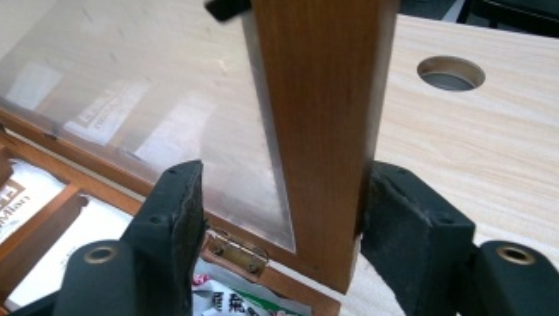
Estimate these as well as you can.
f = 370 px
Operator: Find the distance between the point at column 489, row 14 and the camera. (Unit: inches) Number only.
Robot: 34.7
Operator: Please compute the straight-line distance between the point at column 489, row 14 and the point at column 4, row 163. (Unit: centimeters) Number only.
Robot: 98.9
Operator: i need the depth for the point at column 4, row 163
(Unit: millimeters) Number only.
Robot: 190
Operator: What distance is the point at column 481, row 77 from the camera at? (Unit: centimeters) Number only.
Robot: 30.5
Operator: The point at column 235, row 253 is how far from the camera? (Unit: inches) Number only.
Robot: 5.6
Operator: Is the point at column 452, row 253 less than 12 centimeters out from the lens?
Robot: yes
